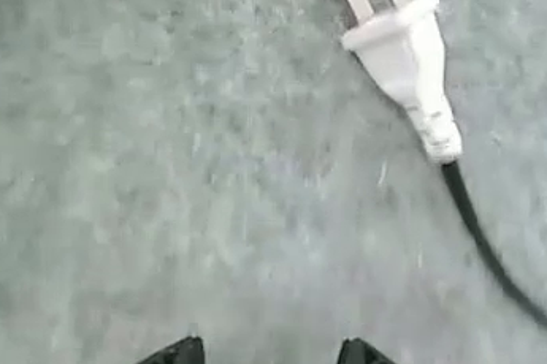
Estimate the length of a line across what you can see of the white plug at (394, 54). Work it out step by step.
True span ~ 2.0 cm
Opposite edges: (360, 60), (443, 47)
Span in pixels = sqrt((443 - 360)**2 + (60 - 47)**2) = 84 px
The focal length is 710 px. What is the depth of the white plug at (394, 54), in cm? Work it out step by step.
Depth = focal length * true span / span in pixels = 710 * 2.0 / 84 = 16.9 cm
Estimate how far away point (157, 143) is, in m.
0.16
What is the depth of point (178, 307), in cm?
15.6
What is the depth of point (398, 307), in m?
0.18
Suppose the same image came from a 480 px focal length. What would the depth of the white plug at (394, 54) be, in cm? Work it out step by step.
Depth = focal length * true span / span in pixels = 480 * 2.0 / 84 = 11.4 cm
